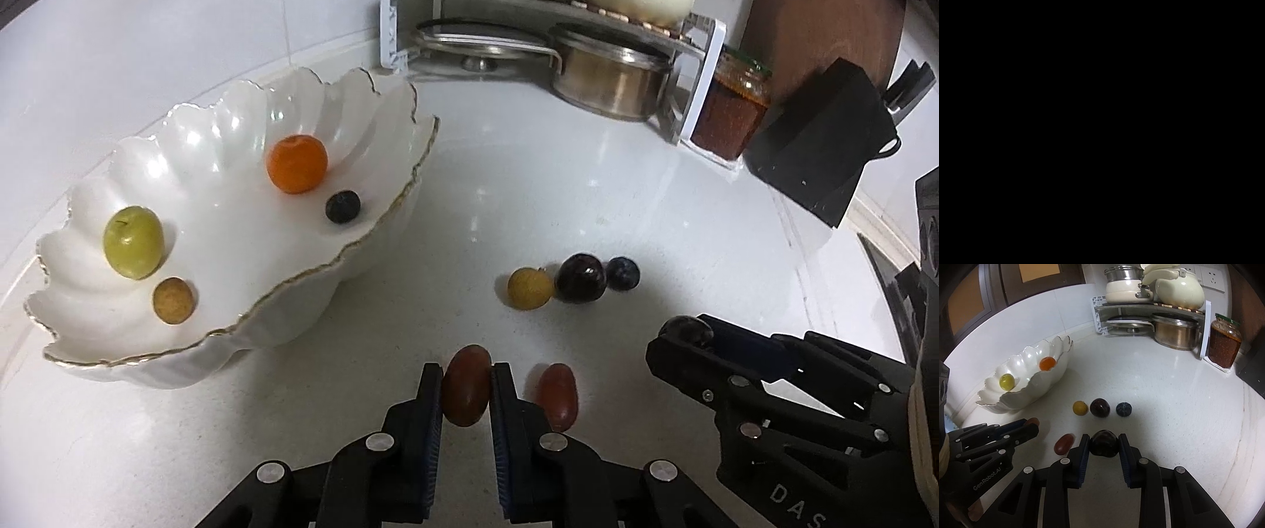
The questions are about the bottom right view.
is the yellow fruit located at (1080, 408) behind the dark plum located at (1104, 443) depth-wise Yes.
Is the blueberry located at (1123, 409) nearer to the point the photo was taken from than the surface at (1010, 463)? No.
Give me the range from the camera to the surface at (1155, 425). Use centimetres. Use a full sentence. From where the picture was taken, the surface at (1155, 425) is about 15.7 cm away.
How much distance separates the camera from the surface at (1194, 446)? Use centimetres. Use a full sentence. The estimated depth of the surface at (1194, 446) from the camera is 12.3 cm.
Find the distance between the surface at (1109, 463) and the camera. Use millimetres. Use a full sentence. The depth of the surface at (1109, 463) is 133 mm.
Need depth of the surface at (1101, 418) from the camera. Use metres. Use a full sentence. Along the camera's viewing axis, the surface at (1101, 418) is 0.181 m out.
